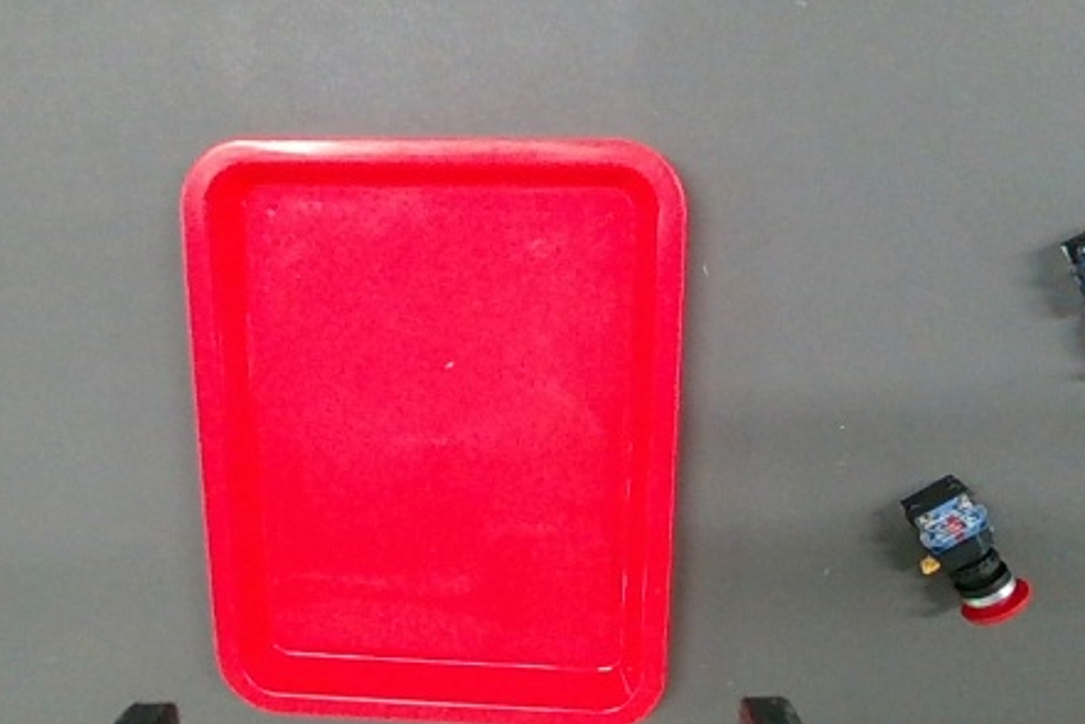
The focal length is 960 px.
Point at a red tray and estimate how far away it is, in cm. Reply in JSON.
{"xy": [436, 323], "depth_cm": 53.4}
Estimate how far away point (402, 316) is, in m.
0.535
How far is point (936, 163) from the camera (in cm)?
49.1
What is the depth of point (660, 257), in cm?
49.8
